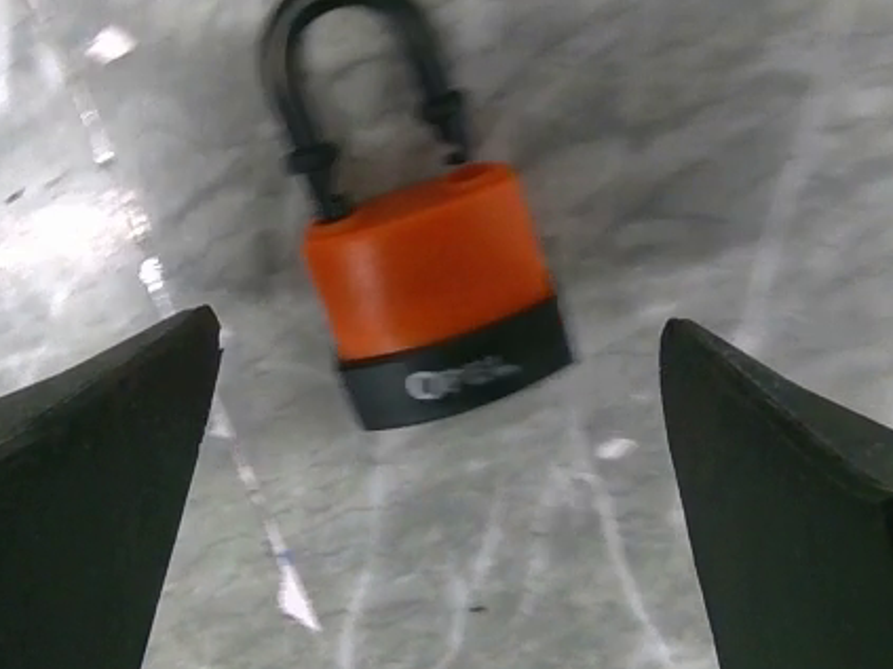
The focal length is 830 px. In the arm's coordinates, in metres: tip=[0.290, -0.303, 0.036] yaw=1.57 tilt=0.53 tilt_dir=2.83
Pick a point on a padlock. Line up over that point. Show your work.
Padlock: at (433, 281)
Spot straight below the gripper: (434, 320)
Offset right in the picture ≈ 0.000 m
Offset up in the picture ≈ 0.007 m
Picture right, in the arm's axes = (cos(yaw), sin(yaw)) = (cos(1.57), sin(1.57)) = (0.001, 1.000)
Picture up, in the arm's axes = (-sin(yaw), cos(yaw)) = (-1.000, 0.001)
Move = offset right × picture right + offset up × picture up = 0.000 × (0.001, 1.000) + 0.007 × (-1.000, 0.001) = (-0.007, 0.000) m
New position = tip + move = (0.290, -0.303) + (-0.007, 0.000) = (0.283, -0.303) m
Distance to move = √((-0.007)² + 0.000²) = 0.007 m
Lined up to begin with (within 0.02 m)? 0.007 < 0.02, so yes
